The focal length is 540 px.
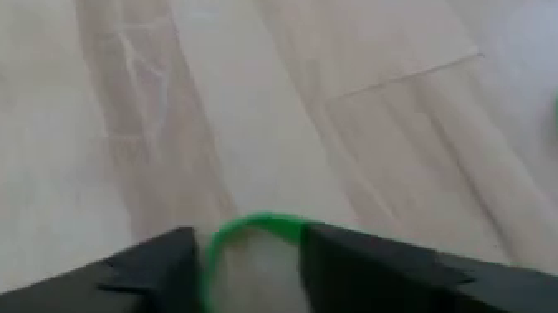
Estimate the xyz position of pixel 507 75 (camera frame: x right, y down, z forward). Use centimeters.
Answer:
(4.4, -1.6, 11.2)

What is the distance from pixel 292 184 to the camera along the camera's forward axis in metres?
0.099

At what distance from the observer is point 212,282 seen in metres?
0.092

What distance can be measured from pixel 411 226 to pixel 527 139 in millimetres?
28

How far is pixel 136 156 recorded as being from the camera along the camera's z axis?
99mm

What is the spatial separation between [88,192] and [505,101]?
3.18 inches

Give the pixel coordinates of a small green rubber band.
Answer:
[245, 282]

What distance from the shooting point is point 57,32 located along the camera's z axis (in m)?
0.110

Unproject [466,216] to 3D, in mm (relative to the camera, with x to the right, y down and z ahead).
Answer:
(32, 10, 99)

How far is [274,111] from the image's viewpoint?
0.105 meters

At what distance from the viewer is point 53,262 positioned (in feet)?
0.296

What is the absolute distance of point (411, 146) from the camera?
10.4 cm

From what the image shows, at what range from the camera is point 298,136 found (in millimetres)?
103

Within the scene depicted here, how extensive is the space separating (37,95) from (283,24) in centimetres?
5.3

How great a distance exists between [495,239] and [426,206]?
0.49 inches

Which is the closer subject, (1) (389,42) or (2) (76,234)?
(2) (76,234)
